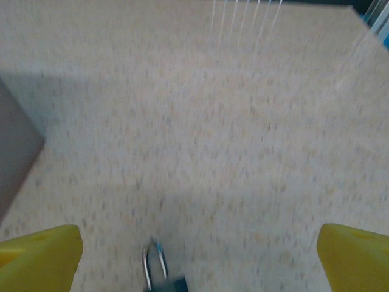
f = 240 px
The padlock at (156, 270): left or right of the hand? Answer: left
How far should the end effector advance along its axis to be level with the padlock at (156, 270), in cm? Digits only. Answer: 3.0
